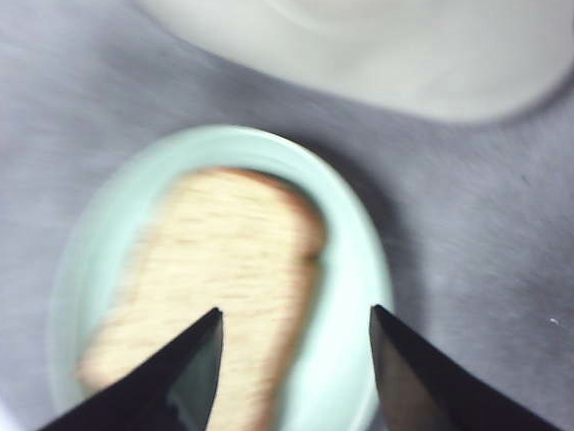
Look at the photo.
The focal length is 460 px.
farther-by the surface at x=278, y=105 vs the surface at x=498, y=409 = 0.208 m
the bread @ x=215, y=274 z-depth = 0.240 m
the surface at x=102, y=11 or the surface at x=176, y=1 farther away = The surface at x=102, y=11
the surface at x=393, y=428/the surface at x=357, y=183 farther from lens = The surface at x=357, y=183
